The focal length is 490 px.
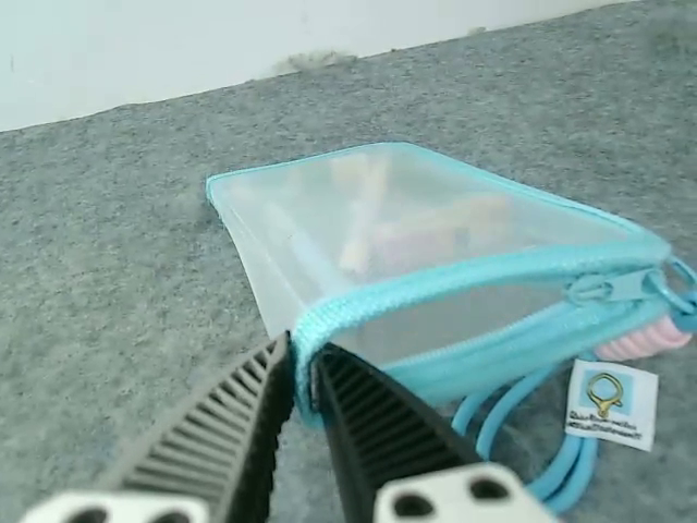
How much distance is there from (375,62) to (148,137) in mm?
200

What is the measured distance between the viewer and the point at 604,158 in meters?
0.304

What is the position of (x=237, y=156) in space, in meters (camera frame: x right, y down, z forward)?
(-0.079, -0.077, 0.357)

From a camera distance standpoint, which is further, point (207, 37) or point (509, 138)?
point (207, 37)

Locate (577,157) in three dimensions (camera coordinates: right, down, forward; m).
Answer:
(0.145, -0.066, 0.308)

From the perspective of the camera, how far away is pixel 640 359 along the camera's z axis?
21.0 cm

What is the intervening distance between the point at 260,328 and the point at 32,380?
11.4 cm

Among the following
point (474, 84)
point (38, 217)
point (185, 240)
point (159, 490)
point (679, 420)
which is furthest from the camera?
point (474, 84)

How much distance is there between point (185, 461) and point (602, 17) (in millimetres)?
498

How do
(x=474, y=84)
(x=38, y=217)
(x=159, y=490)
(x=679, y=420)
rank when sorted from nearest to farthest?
(x=159, y=490), (x=679, y=420), (x=38, y=217), (x=474, y=84)

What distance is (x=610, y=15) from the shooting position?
1.425ft

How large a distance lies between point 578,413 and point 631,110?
0.237 m

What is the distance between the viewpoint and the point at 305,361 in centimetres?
12.3

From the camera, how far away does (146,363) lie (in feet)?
0.792

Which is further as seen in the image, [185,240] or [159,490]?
[185,240]

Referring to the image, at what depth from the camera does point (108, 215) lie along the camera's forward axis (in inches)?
12.92

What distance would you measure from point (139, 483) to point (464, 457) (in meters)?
0.053

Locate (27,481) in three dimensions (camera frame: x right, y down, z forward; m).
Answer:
(-0.134, 0.092, 0.206)

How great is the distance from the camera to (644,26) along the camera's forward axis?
1.359 feet

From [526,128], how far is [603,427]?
0.214 meters

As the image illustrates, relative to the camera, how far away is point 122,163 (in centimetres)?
36.9

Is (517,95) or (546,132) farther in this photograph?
(517,95)

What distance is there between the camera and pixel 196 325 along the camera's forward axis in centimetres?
25.4
